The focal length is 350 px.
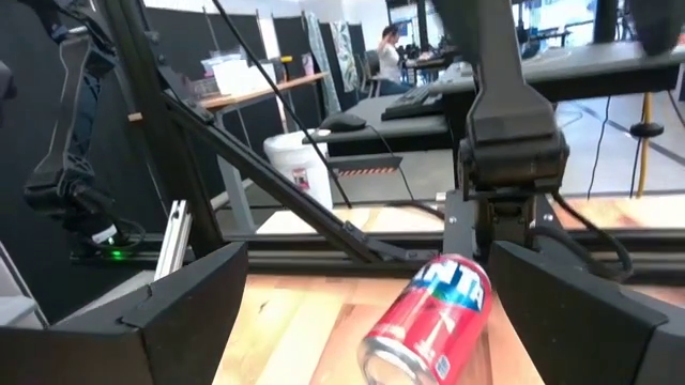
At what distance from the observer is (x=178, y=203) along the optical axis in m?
0.425

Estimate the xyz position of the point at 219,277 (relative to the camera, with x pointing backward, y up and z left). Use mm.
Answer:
(-86, -21, 30)

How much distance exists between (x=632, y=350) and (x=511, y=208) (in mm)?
281

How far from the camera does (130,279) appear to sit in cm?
211.1

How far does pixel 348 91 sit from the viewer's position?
5.013 metres

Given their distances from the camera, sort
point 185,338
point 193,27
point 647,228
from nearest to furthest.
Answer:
point 185,338 < point 647,228 < point 193,27

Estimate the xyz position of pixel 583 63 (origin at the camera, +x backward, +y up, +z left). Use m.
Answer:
(-0.641, 0.247, -0.459)

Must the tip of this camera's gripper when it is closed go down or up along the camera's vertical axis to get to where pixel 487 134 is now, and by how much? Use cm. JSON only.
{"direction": "up", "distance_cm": 7.1}

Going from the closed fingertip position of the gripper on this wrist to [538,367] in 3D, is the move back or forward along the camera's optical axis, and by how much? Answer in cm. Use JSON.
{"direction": "back", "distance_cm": 2.4}

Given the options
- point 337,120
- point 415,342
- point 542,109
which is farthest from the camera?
point 337,120

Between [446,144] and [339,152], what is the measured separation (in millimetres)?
250

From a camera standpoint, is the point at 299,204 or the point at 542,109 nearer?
the point at 542,109

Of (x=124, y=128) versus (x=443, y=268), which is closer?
(x=443, y=268)

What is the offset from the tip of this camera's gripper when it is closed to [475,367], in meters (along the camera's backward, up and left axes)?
(-0.153, -0.113, -0.094)

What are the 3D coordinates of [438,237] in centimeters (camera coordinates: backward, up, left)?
(-41.0, -5.1, -11.8)

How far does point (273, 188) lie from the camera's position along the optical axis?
38.2cm

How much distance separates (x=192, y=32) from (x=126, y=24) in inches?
121.70

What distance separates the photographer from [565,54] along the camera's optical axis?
81.5cm

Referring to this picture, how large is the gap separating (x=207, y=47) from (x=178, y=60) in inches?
16.46

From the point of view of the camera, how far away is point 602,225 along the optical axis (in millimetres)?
399

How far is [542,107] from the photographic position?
0.951 ft

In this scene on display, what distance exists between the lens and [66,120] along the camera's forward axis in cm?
51.9

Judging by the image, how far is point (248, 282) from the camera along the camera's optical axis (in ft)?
1.407

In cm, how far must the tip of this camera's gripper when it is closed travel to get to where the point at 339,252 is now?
32.6

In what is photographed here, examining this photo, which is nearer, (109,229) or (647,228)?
(647,228)

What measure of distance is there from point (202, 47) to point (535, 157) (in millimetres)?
3370

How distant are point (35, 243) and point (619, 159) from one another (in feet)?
11.962
